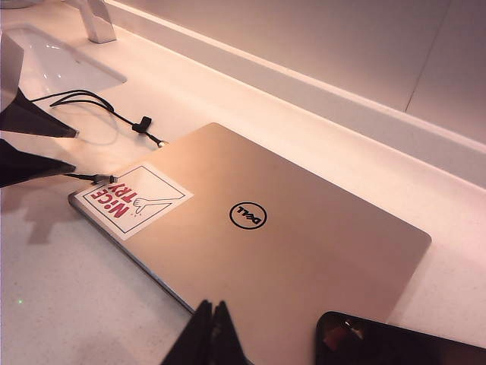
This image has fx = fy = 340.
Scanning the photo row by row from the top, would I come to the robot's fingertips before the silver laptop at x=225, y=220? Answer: No.
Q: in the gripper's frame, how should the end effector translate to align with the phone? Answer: 85 millimeters right and 164 millimeters down, roughly.
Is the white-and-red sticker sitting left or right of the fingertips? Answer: Left!
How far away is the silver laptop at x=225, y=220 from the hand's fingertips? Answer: I'd put it at 267 millimeters.
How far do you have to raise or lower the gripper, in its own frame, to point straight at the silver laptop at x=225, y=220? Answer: Shift 143 millimeters down.
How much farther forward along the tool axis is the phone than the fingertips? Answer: Still 105 millimeters.
